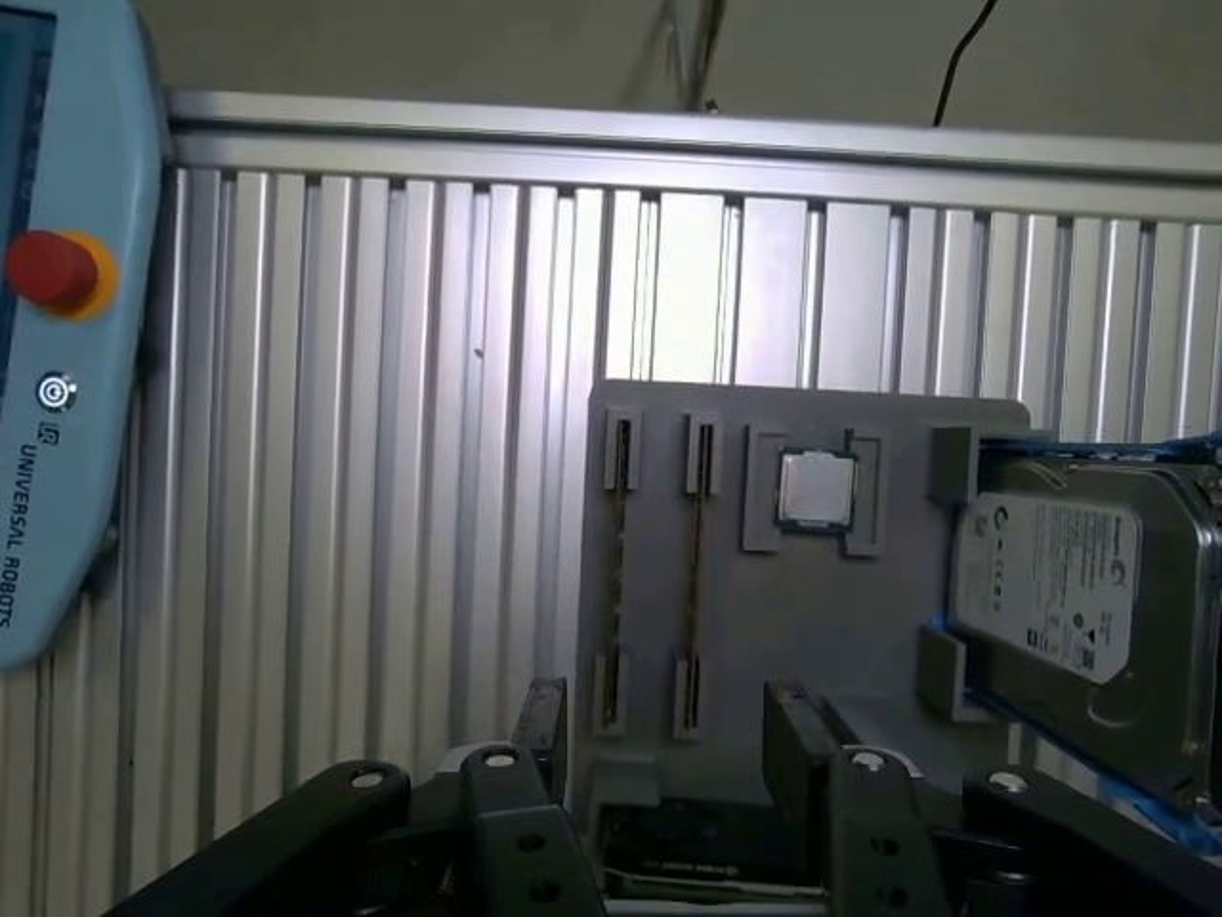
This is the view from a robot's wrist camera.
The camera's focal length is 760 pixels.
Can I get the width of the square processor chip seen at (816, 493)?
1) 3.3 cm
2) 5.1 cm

1

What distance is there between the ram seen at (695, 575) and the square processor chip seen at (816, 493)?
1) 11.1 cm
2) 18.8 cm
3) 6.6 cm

3

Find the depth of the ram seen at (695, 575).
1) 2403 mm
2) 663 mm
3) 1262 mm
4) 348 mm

4

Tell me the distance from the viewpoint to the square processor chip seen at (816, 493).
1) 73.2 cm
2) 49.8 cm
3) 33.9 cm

3

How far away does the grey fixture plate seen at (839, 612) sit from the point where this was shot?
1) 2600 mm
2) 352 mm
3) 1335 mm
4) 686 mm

2

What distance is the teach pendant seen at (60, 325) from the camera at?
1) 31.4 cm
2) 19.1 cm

1

